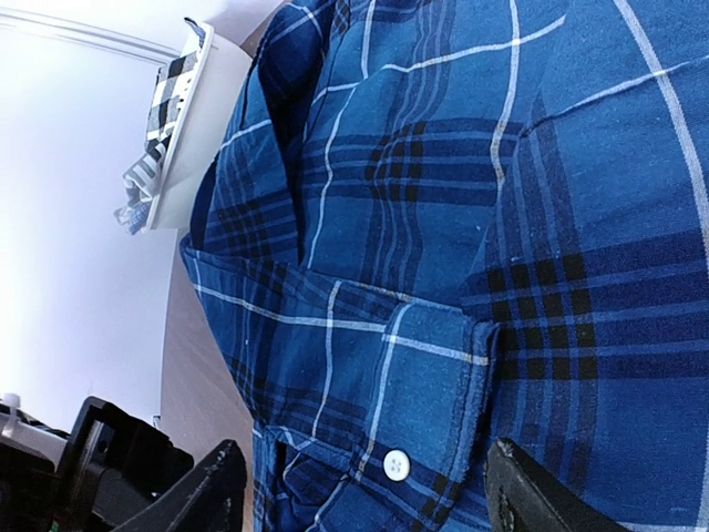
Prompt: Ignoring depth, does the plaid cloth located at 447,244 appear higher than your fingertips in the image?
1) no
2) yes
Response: 2

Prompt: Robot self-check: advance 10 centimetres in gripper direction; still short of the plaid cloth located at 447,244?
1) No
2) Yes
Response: 1

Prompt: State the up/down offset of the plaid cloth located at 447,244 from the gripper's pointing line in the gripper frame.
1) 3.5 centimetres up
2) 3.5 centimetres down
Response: 1

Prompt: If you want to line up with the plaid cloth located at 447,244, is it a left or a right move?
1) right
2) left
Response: 1

